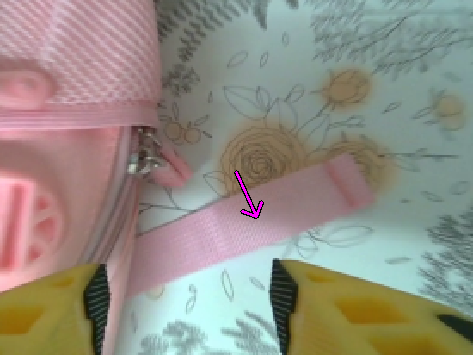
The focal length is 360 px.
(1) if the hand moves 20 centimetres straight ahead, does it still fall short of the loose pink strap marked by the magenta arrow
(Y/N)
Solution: N
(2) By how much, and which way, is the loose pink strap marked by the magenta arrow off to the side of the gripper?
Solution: right by 3.3 centimetres
